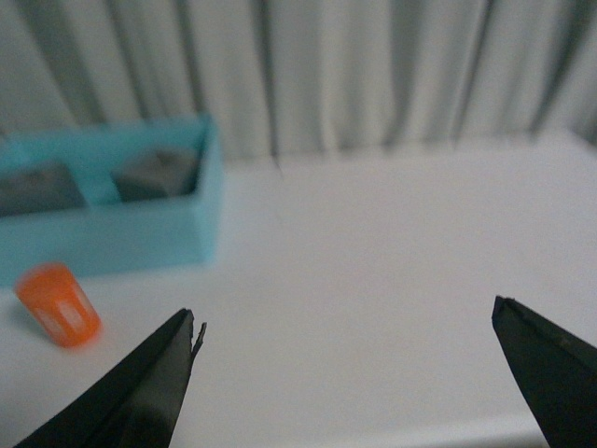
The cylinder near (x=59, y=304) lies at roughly 33.8 cm from the camera.
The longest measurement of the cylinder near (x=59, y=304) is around 9.1 cm.
